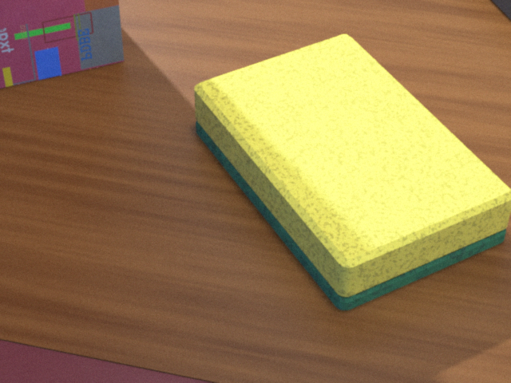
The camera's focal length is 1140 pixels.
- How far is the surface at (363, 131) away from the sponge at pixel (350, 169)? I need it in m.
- 0.021 meters or so.
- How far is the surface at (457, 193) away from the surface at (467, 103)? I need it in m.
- 0.084 meters or so.
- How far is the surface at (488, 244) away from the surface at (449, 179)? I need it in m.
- 0.028 meters or so.
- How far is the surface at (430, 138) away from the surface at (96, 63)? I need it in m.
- 0.150 meters or so.
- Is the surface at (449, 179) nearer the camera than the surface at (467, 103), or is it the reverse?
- the surface at (449, 179)
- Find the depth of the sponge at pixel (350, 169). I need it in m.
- It's 0.399 meters away.
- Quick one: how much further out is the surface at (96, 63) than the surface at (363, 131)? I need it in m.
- It's 0.063 meters farther away.
